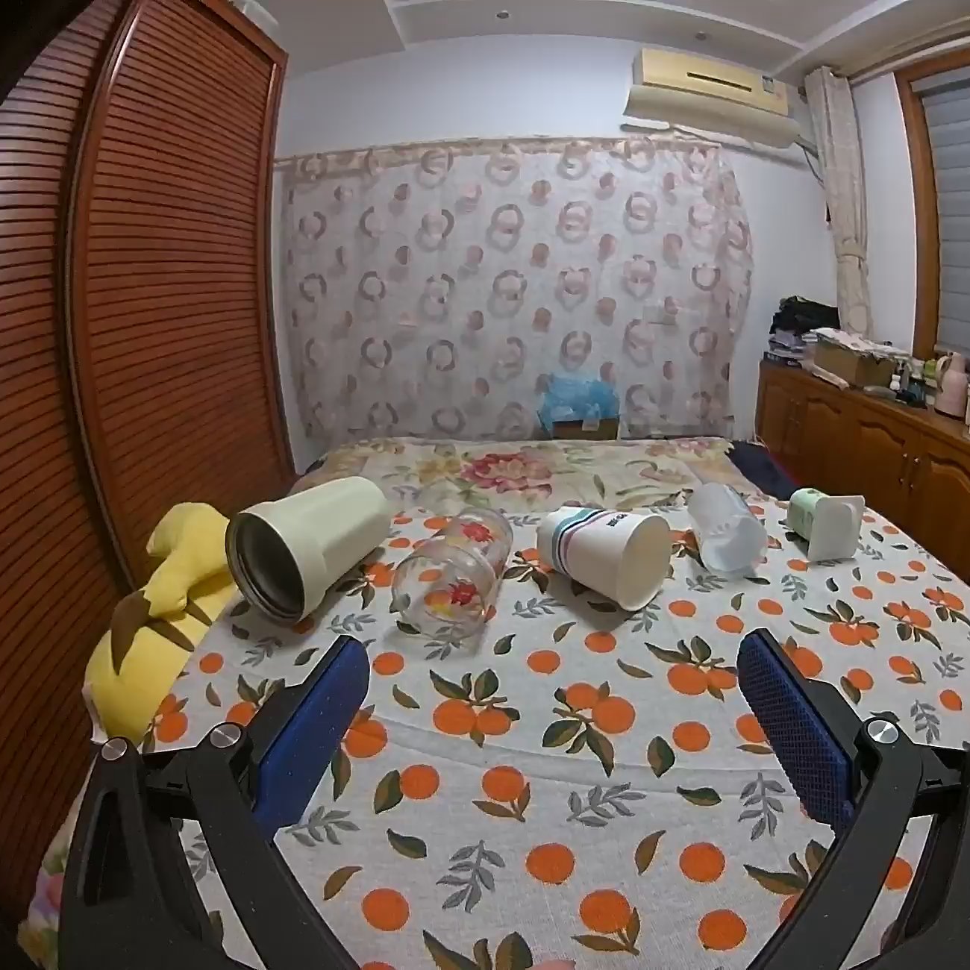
In the actual world, the square white-green cup @ 827,522 is how far from the cream tumbler @ 304,544? Tell me briefly. Answer: approx 435mm
In the actual world, the orange-print cloth @ 555,746 is how far from the wooden cabinet @ 890,447? Tell me briefly. Answer: approx 1673mm
Is the white striped paper cup @ 607,552's width under 40mm? Answer: No.
what length is the white striped paper cup @ 607,552
Answer in a sentence. Answer: It's about 102mm long.
Which one's further back, the white striped paper cup @ 607,552 or the square white-green cup @ 827,522? Answer in a sentence. Answer: The square white-green cup is the farther one.
